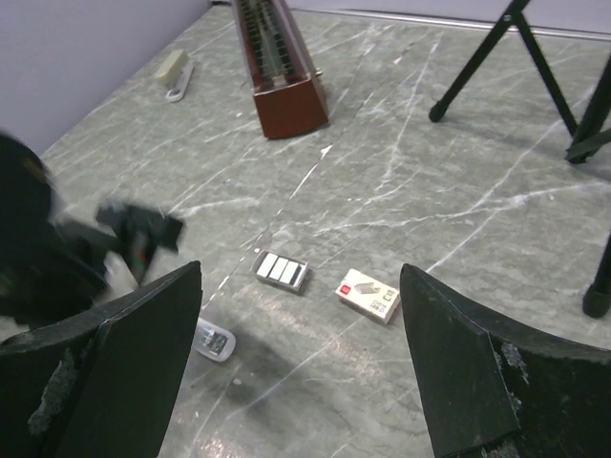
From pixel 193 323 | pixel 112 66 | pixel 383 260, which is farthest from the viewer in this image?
pixel 112 66

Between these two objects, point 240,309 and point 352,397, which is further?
point 240,309

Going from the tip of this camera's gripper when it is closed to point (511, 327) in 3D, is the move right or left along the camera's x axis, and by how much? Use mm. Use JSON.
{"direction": "right", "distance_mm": 51}

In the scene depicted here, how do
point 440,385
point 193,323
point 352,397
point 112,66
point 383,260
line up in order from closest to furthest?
point 440,385, point 193,323, point 352,397, point 383,260, point 112,66

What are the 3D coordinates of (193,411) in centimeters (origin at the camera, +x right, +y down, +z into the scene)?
(-11.1, 17.2, 34.8)

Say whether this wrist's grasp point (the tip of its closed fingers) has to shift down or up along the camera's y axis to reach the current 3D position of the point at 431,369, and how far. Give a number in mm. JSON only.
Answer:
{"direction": "down", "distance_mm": 23}

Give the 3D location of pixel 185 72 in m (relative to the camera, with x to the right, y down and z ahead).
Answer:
(-0.228, -0.279, 0.674)

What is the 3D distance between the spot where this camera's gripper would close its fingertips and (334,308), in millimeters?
230

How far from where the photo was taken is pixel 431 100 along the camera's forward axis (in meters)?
0.494

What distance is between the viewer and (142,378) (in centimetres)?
9.9

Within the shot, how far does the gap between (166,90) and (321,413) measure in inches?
24.16

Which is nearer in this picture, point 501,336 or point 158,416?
point 501,336

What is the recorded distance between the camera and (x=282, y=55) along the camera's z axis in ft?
1.493

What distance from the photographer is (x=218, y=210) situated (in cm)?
48.3

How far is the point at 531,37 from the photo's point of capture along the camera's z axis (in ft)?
1.079

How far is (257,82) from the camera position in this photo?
0.479 m

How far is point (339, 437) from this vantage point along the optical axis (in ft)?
1.002

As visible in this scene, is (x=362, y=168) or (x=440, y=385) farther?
(x=362, y=168)

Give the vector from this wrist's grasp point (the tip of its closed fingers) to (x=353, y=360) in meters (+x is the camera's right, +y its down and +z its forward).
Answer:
(0.043, 0.101, 0.188)

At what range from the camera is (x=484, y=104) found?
0.467 metres

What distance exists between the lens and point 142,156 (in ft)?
1.929

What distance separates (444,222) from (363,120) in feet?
0.633

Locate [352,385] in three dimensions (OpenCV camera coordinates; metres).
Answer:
(0.035, 0.138, 0.325)

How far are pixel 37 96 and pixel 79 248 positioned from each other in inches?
24.47

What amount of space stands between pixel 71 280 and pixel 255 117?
41.1 cm

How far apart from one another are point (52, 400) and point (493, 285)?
1.143ft
